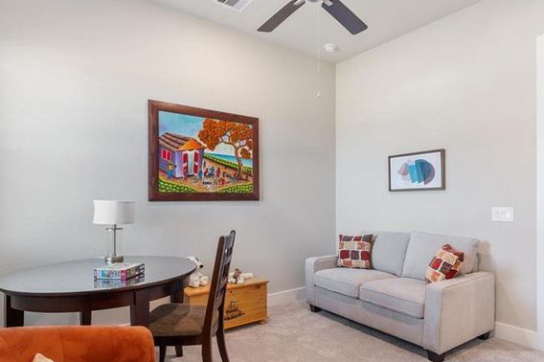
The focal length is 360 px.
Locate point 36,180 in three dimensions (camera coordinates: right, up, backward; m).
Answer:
(-1.85, -0.01, -2.97)

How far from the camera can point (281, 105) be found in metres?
4.42

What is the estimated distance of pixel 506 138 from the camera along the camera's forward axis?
309 cm

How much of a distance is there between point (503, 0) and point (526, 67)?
2.24 feet

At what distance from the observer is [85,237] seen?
3113mm

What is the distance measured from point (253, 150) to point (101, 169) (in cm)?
157

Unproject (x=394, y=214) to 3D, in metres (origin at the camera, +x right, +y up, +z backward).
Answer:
(1.45, -0.41, -4.08)

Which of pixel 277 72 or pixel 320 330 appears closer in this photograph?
pixel 320 330

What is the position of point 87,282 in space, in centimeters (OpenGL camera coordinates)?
(-107, -60, -213)

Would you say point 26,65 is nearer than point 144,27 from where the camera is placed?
Yes

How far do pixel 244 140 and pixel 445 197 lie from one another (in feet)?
7.34

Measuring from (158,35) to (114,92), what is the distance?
741mm

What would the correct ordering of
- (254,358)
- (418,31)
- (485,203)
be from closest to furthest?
1. (254,358)
2. (485,203)
3. (418,31)

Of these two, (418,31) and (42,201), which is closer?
(42,201)

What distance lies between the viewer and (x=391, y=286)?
301cm

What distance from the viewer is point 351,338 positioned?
3091mm

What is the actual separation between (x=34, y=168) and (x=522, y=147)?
4.05 metres

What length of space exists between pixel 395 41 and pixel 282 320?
3.41 m

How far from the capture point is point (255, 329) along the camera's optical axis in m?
3.36

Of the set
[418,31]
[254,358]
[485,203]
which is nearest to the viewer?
[254,358]

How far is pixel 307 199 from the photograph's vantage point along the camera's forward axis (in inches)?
180

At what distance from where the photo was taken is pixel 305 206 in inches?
178

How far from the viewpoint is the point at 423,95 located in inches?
151
